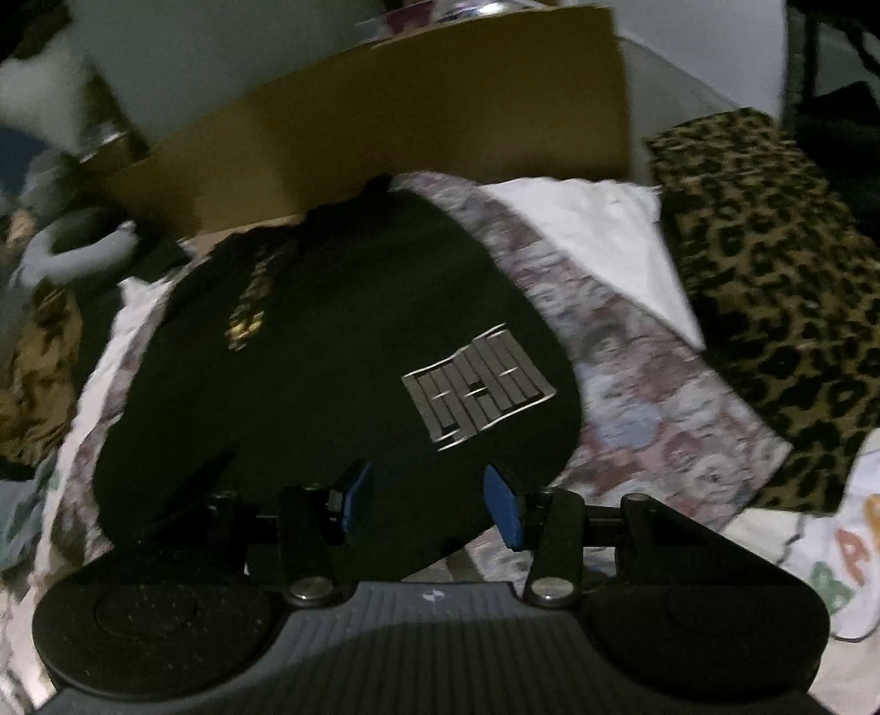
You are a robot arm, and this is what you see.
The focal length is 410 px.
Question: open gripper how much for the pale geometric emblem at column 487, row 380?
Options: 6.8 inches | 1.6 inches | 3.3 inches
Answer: 3.3 inches

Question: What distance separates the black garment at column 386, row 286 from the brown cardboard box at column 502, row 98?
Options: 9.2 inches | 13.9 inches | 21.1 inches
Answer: 9.2 inches

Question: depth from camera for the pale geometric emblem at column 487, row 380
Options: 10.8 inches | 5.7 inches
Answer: 10.8 inches

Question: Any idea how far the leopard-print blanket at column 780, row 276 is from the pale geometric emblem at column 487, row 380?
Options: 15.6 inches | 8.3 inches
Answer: 8.3 inches

